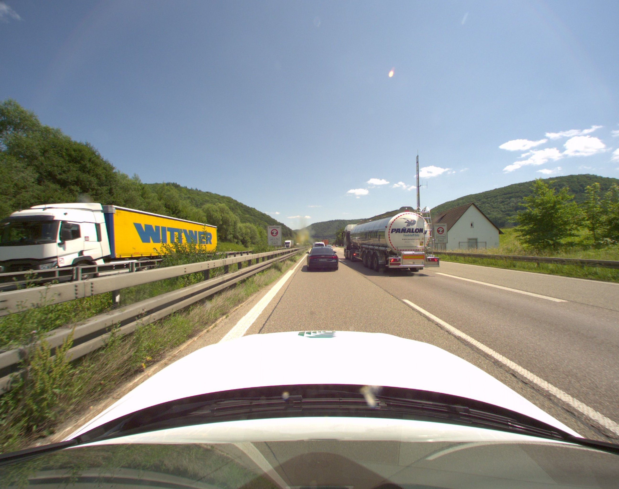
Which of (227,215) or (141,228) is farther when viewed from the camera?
(227,215)

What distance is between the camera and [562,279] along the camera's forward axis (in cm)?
938

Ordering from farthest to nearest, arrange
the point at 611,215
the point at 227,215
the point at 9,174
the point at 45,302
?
the point at 227,215 > the point at 9,174 > the point at 611,215 > the point at 45,302

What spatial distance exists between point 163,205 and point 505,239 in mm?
58820

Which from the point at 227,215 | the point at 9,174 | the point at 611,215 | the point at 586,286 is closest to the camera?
the point at 586,286

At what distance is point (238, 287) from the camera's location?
669 cm

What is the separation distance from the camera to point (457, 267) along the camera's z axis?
47.1 feet

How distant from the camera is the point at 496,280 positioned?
9.27 metres

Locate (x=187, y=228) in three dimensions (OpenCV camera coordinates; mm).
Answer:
(-10974, -1265, 20128)

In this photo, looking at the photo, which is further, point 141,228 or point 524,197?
point 524,197

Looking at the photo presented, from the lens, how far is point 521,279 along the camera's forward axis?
31.4 feet

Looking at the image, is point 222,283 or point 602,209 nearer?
point 222,283

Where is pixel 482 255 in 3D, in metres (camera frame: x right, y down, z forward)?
(11.84, 0.88, 16.26)

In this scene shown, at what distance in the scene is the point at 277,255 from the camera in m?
16.5

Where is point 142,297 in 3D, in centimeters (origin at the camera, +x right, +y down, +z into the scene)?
(-308, 96, 417)

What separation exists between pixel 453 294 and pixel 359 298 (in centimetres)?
280

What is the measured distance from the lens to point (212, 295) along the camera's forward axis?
567cm

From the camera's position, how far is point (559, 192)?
53.0ft

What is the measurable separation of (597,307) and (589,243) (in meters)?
16.0

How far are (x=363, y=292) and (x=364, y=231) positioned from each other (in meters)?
9.75

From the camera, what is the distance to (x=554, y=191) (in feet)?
57.3

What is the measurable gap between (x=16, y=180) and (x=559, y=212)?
4289cm

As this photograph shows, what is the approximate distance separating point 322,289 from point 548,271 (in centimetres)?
1161
